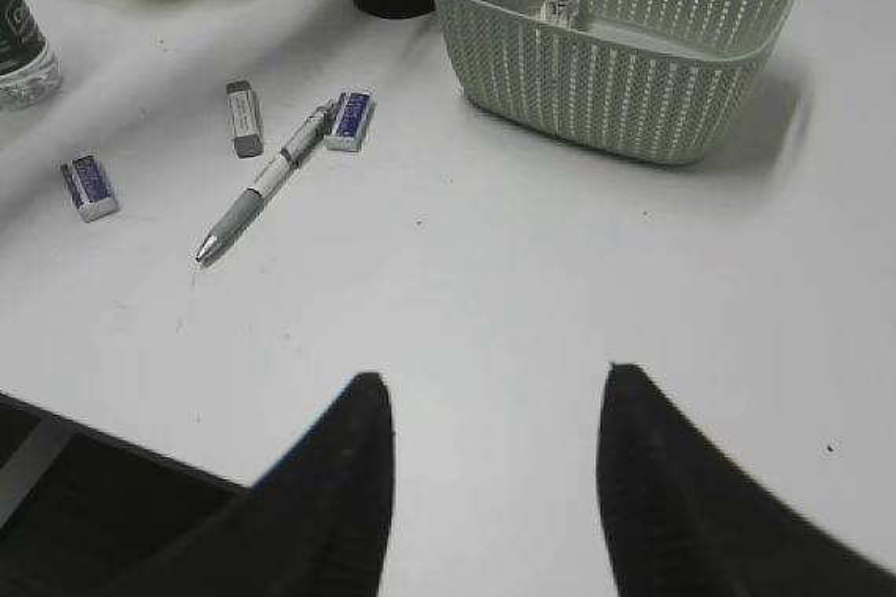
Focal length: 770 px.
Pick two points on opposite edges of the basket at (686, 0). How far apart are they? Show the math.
True size ≈ 18.7 cm
Edges: (447, 43), (774, 43)
Size in the image = 774 − 447 = 327 px
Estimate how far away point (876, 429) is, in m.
0.357
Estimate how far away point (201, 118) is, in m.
0.503
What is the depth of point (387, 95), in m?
0.516
